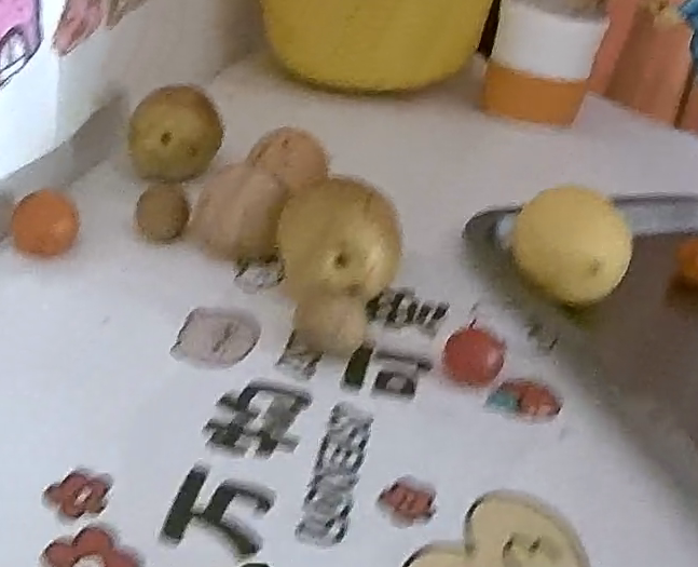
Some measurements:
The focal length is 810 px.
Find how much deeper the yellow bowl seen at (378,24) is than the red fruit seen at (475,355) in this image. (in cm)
23 cm
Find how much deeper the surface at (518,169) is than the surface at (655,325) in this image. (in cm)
15 cm
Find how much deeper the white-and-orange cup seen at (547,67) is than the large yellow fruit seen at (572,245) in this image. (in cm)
21 cm
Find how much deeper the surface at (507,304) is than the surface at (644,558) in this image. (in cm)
13 cm
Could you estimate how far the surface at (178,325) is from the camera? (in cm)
33 cm
